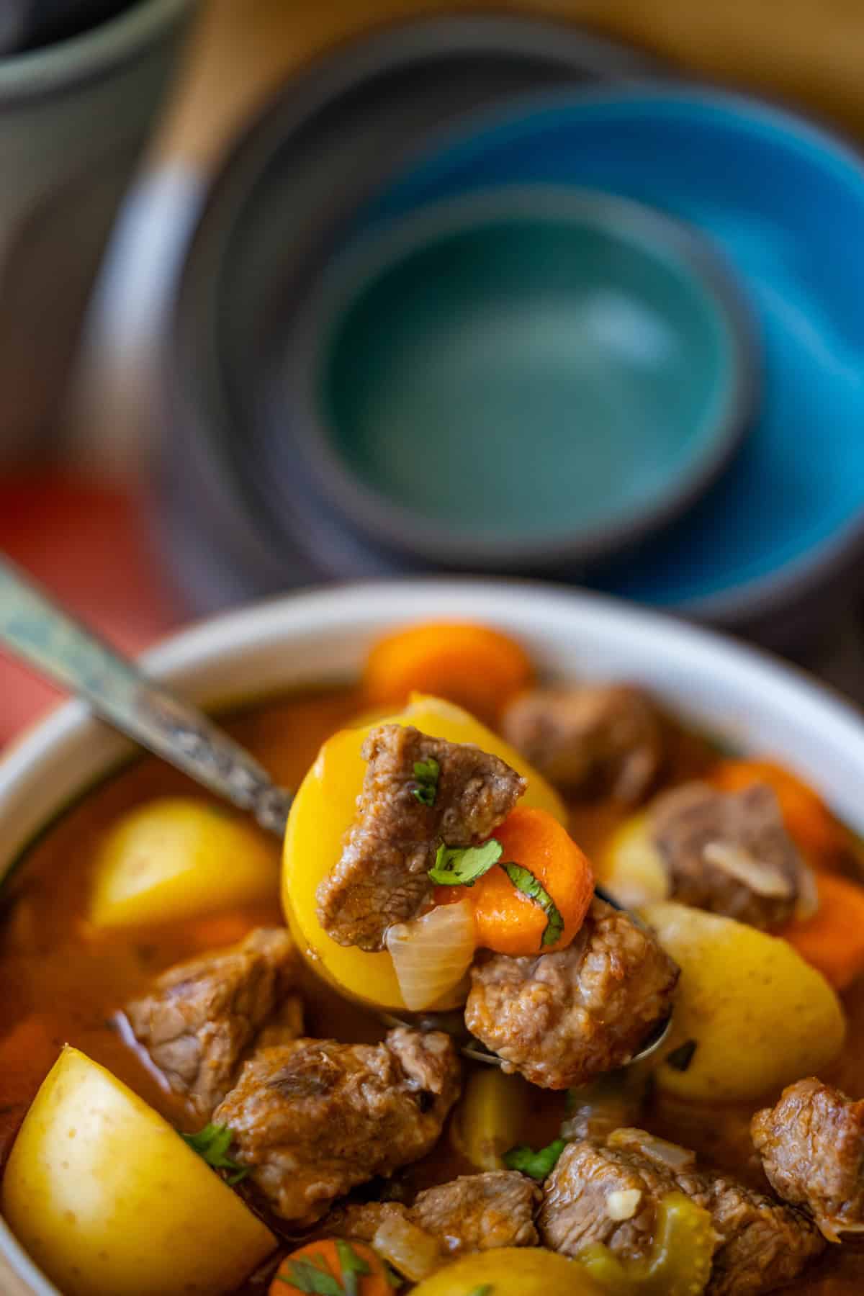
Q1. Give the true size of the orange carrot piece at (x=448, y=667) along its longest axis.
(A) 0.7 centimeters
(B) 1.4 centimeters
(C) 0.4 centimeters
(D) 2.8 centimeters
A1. D

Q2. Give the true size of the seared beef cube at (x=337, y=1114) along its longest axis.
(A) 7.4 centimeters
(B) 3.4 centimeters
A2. B

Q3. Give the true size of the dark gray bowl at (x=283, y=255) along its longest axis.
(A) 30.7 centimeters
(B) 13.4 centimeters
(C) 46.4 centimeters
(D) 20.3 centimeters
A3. B

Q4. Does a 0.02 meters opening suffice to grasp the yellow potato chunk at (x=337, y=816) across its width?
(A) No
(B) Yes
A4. A

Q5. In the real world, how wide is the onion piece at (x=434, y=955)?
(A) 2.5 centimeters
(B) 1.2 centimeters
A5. B

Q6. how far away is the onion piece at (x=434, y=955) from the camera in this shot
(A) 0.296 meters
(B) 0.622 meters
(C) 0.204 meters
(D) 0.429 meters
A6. A

